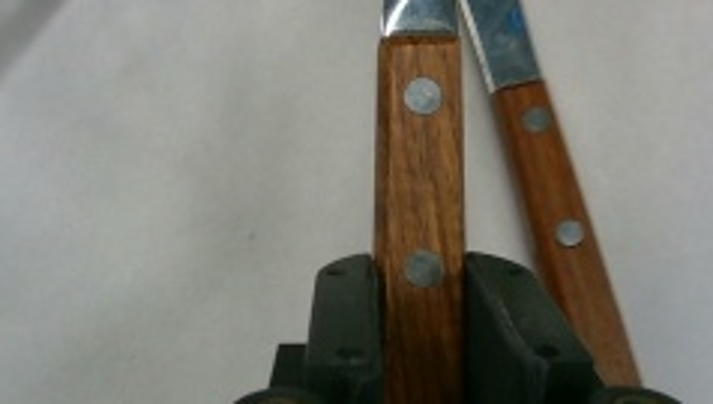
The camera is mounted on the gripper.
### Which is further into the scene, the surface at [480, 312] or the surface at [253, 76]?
the surface at [253, 76]

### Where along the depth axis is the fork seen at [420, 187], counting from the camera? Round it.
9cm

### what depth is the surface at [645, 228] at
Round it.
16cm

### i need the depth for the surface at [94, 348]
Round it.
14cm

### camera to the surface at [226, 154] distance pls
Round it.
15cm

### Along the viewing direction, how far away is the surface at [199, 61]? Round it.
16cm

